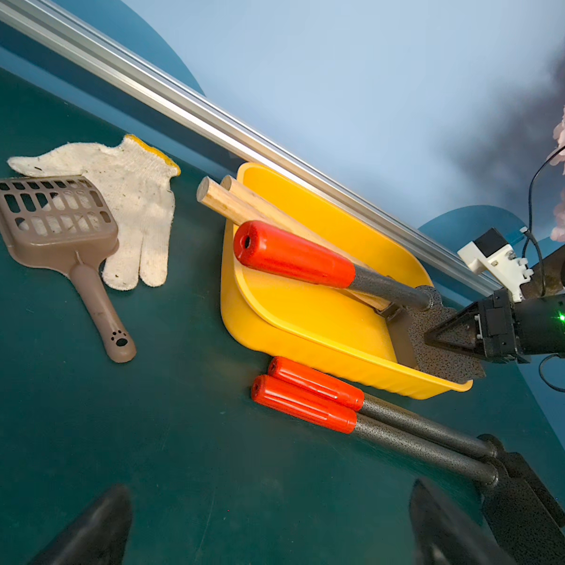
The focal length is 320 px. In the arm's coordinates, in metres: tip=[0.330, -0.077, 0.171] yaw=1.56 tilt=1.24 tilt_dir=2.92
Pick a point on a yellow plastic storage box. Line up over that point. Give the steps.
Yellow plastic storage box: at (348, 328)
Where the gripper would land: (139, 545)
Offset right in the image ≈ 0.216 m
Offset up in the image ≈ 0.237 m
Image right, in the arm's axes = (cos(yaw), sin(yaw)) = (cos(1.56), sin(1.56)) = (0.011, 1.000)
Image up, in the arm's axes = (-sin(yaw), cos(yaw)) = (-1.000, 0.011)
Move = offset right × image right + offset up × image up = 0.216 × (0.011, 1.000) + 0.237 × (-1.000, 0.011) = (-0.235, 0.219) m
Target = tip + move = (0.330, -0.077) + (-0.235, 0.219) = (0.095, 0.142) m
Distance to move = √((-0.235)² + 0.219²) = 0.321 m
Lined up before moving (within 0.02 m)? 0.321 ≥ 0.02, so no
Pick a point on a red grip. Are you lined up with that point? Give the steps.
Red grip: at (270, 250)
Where the gripper would land: (139, 545)
Offset right in the image ≈ 0.034 m
Offset up in the image ≈ 0.180 m
Image right, in the arm's axes = (cos(yaw), sin(yaw)) = (cos(1.56), sin(1.56)) = (0.011, 1.000)
Image up, in the arm's axes = (-sin(yaw), cos(yaw)) = (-1.000, 0.011)
Move = offset right × image right + offset up × image up = 0.034 × (0.011, 1.000) + 0.180 × (-1.000, 0.011) = (-0.180, 0.036) m
Target = tip + move = (0.330, -0.077) + (-0.180, 0.036) = (0.150, -0.041) m
Distance to move = √((-0.180)² + 0.036²) = 0.184 m
Lined up (within 0.02 m)? 0.184 ≥ 0.02, so no
